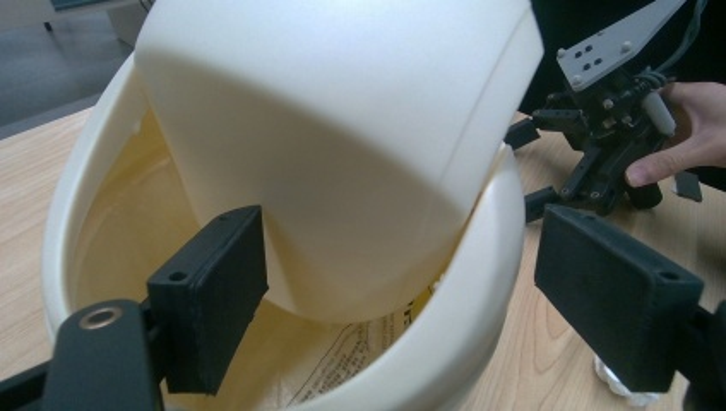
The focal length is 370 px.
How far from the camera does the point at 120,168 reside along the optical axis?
0.361 feet

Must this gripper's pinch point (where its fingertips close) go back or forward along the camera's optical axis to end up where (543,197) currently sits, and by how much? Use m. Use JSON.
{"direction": "forward", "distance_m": 0.170}

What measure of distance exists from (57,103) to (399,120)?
5.713 ft

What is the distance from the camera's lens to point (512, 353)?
0.757ft

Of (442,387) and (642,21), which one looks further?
(642,21)

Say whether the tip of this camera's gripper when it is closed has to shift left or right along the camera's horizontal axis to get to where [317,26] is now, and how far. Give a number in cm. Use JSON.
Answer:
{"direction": "left", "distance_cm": 2.0}

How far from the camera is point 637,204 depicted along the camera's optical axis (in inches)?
12.99

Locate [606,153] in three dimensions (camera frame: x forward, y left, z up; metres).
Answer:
(0.267, -0.178, 0.037)

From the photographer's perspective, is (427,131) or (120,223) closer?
(427,131)

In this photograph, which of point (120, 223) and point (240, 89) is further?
point (120, 223)

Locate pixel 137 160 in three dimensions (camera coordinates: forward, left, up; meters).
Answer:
(0.120, 0.073, 0.015)

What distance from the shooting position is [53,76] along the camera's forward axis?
147.8 cm

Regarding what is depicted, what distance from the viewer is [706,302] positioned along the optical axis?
0.888 feet

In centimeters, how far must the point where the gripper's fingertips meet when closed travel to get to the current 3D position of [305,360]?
13.9

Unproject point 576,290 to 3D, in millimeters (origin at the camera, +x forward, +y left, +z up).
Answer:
(84, -49, -20)

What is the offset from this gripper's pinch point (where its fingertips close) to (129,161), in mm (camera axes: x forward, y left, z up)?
(1, 83, 20)

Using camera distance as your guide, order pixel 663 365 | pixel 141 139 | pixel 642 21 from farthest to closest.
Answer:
1. pixel 642 21
2. pixel 141 139
3. pixel 663 365

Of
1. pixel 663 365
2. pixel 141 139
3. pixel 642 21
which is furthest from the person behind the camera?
pixel 642 21

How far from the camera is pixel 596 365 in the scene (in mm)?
223

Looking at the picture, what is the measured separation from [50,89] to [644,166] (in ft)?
6.068

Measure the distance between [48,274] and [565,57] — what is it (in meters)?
0.320

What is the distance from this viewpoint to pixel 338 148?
3.05 inches

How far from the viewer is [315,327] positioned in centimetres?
22.9

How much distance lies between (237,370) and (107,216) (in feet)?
0.425

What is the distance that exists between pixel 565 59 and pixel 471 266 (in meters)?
0.268

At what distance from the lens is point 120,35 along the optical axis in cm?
171.3

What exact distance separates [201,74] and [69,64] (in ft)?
6.492
